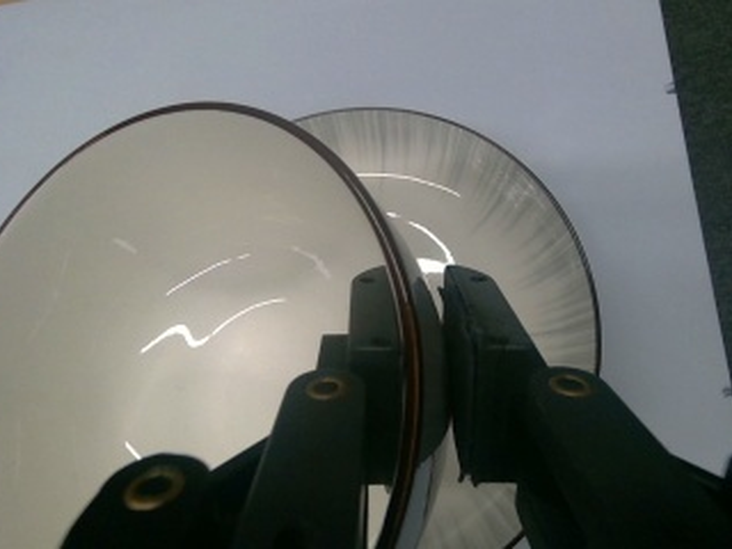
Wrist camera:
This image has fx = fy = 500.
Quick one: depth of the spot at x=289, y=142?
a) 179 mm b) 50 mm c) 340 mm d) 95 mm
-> d
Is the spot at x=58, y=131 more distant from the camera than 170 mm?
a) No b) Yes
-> b
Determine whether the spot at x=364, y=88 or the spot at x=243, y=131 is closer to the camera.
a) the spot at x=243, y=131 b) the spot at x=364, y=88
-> a
